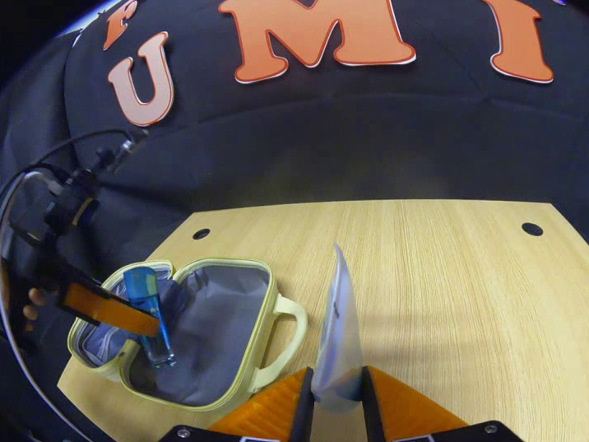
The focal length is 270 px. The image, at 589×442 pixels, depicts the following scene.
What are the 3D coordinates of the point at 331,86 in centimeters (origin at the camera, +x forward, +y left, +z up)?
(48.0, -6.2, 31.5)

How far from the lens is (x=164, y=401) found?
0.750 feet

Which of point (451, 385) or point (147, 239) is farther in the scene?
point (147, 239)

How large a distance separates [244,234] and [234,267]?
0.23 m

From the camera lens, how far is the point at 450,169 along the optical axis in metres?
0.53

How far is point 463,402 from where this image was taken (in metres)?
0.19

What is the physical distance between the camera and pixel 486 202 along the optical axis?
550 mm

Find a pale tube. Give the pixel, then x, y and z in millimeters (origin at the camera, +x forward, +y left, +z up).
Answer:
(338, 332), at (117, -20, -61)

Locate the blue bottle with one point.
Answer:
(146, 306)

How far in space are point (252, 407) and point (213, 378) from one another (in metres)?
0.30

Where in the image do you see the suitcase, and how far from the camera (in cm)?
(215,323), 41.3 cm

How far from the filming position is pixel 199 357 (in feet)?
1.15

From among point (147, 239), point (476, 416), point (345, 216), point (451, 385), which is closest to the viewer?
point (476, 416)

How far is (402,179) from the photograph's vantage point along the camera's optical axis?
0.59 m

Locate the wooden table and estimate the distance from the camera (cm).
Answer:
(461, 299), 33.7 cm

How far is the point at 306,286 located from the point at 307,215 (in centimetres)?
27.1

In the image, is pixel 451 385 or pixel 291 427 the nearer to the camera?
pixel 291 427

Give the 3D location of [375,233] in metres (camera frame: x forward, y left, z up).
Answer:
(0.546, -0.171, -0.028)

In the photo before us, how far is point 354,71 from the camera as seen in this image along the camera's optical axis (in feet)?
1.45

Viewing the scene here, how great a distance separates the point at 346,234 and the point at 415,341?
0.31 m

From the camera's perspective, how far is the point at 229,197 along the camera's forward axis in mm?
773
